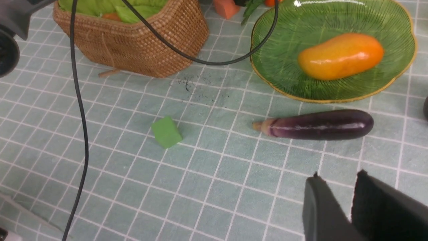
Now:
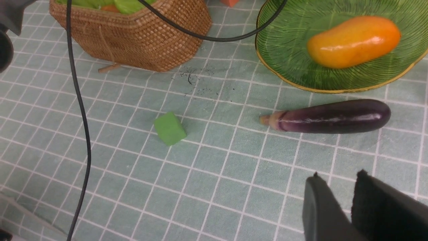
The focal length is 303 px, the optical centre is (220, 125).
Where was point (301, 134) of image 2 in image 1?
[290, 140]
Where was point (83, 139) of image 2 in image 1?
[81, 140]
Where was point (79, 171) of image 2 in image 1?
[76, 171]
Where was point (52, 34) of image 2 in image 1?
[52, 39]
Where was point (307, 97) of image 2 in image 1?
[297, 105]
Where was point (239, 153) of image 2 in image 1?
[232, 157]
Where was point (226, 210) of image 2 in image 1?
[219, 210]
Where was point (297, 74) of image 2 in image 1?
[288, 84]
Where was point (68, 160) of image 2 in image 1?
[65, 160]
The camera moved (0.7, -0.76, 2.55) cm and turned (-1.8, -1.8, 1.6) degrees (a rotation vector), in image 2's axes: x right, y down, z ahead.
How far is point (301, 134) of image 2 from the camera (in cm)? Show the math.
In image 1: (290, 140)
Lens distortion: small
With the camera's turn undone = (290, 140) rotated by (1.8, 1.8, -1.6) degrees = (300, 128)
Disparity in y = 128 - 134 = -6 px, too small to triangulate
Depth by eye ≈ 43.0 cm
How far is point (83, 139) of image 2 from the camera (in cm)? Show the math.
In image 1: (81, 140)
Lens distortion: small
With the camera's turn undone = (81, 140) rotated by (1.8, 1.8, -1.6) degrees = (93, 134)
Disparity in x = 93 - 83 = 10 px
Pixels from centre = 93 - 220 = -127 px
Depth = (focal length × move right - pixels from centre × move ahead) / disparity = (303 × 0.7 - (-127) × 2.55) / 10 = (212.1 - (-323.85)) / 10 = 535.95 / 10 = 53.6 cm
